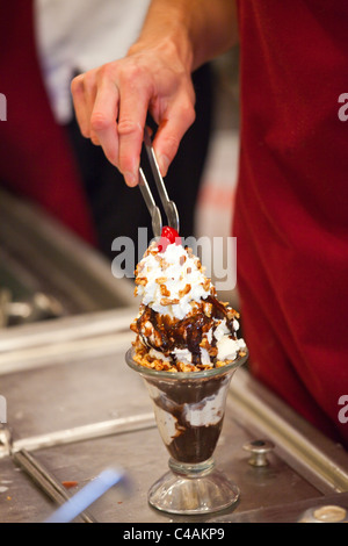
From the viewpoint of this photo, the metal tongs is 107.8cm away.
